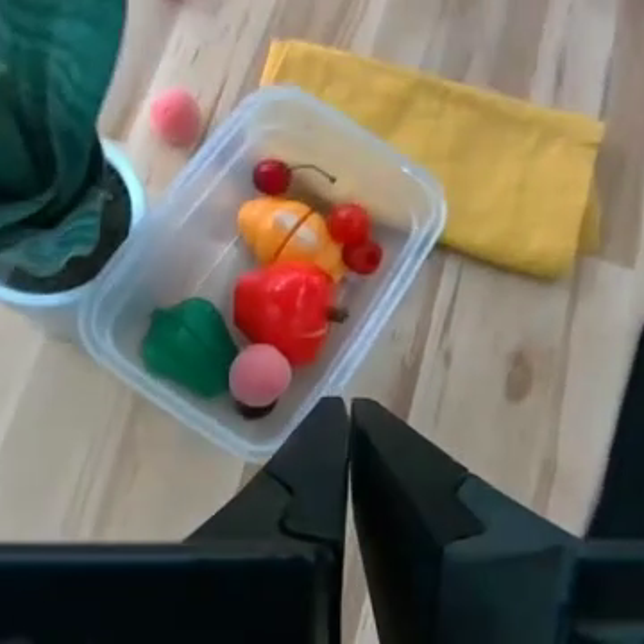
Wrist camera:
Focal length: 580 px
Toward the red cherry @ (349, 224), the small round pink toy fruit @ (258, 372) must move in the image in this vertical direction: up.
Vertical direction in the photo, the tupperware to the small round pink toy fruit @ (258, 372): down.
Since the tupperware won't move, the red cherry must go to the left in the image to meet it.
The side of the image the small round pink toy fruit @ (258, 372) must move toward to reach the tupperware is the left.
